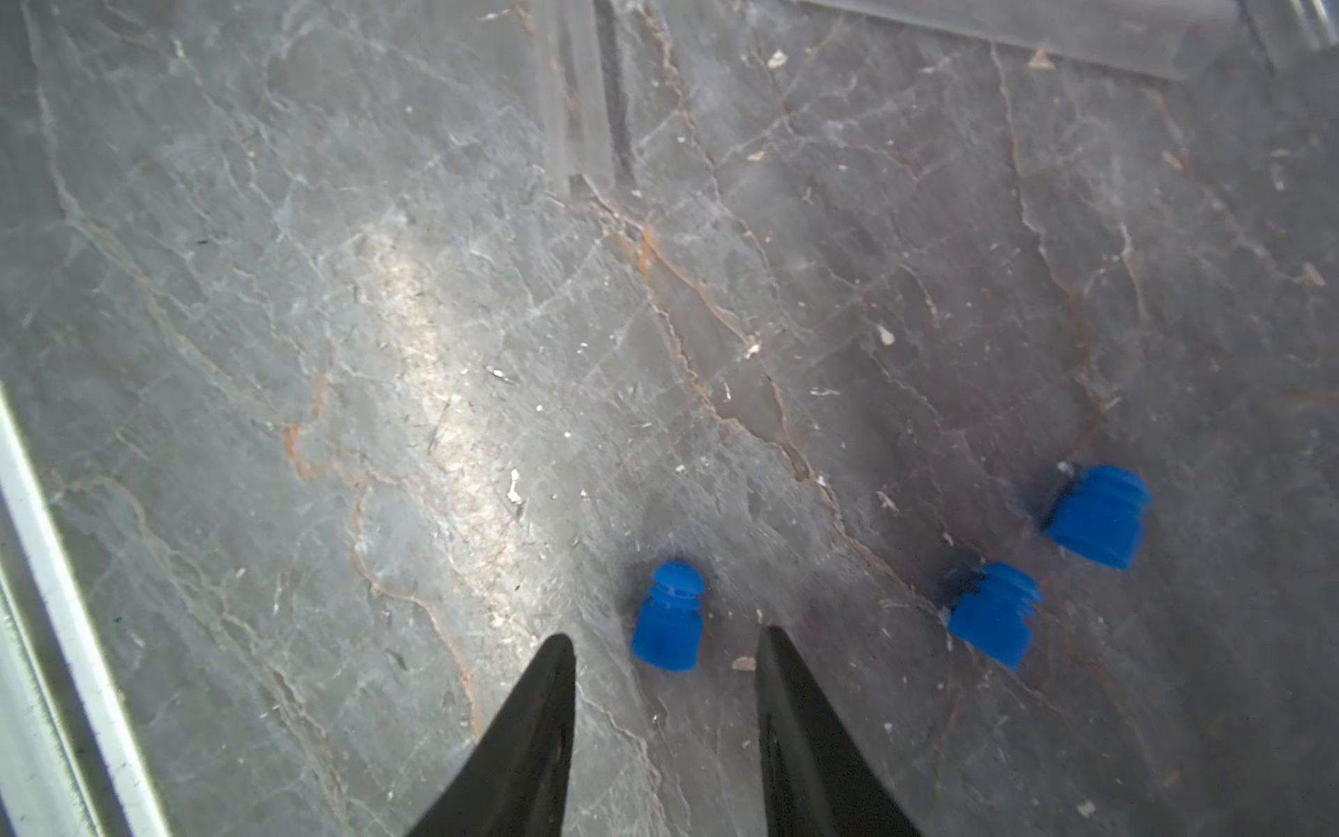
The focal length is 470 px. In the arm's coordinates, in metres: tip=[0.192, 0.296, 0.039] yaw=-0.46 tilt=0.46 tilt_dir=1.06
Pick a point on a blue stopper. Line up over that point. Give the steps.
Blue stopper: pixel (667, 635)
Going straight down, the gripper lands at: (659, 622)
Error right in the picture: about 0.002 m
Error up in the picture: about -0.002 m
Picture right, in the arm's axes = (cos(yaw), sin(yaw)) = (cos(-0.46), sin(-0.46)) = (0.896, -0.444)
Picture up, in the arm's axes = (-sin(yaw), cos(yaw)) = (0.444, 0.896)
Move = error right * picture right + error up * picture up = 0.002 * (0.896, -0.444) + (-0.002) * (0.444, 0.896) = (0.001, -0.003) m
Target = tip + move = (0.192, 0.296) + (0.001, -0.003) = (0.193, 0.293) m
Distance to move = sqrt(0.001^2 + (-0.003)^2) = 0.003 m
Already lined up (within 0.02 m)? 0.003 < 0.02, so yes
